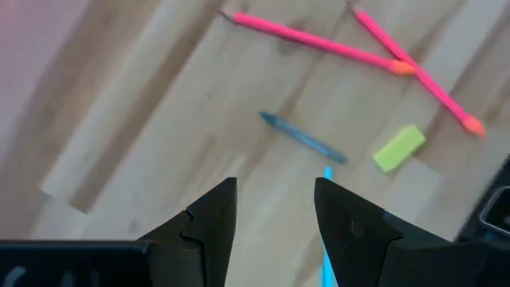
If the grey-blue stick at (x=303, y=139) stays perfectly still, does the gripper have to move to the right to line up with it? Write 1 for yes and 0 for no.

1

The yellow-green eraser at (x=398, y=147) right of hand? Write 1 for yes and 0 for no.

1

